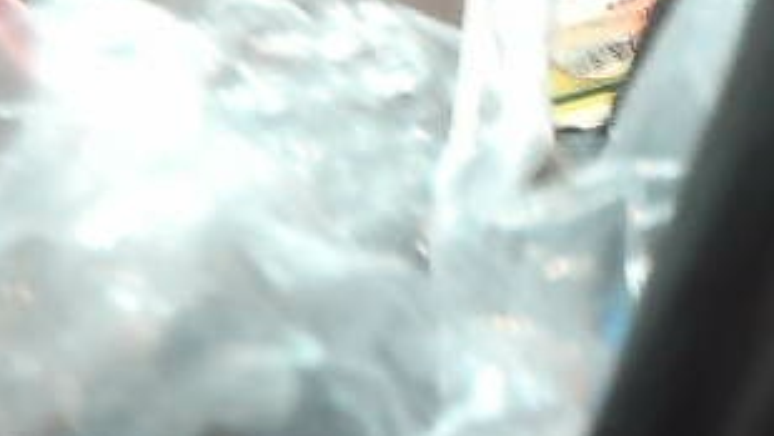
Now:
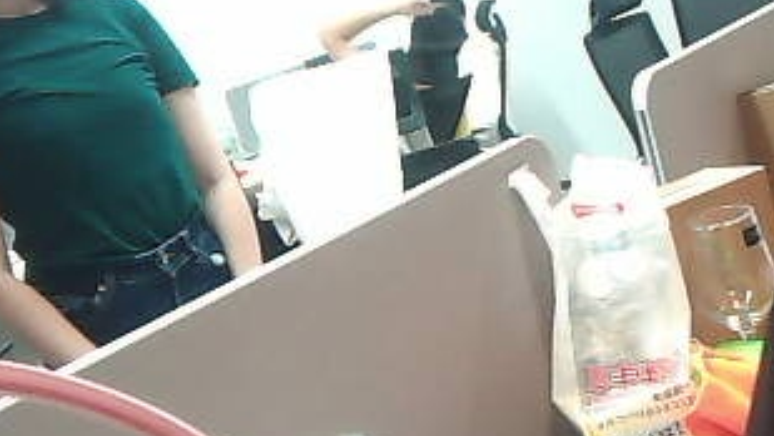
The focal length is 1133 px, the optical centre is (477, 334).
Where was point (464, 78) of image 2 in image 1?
out of view
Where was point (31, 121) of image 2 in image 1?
out of view
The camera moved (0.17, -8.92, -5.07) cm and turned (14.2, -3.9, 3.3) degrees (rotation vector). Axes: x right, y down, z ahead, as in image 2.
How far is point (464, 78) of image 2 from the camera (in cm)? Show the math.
Same point in image 1: out of view, so can't triangulate
Depth ~ 392.4 cm
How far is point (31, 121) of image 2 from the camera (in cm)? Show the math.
Same point in image 1: out of view, so can't triangulate
Depth ~ 150.6 cm
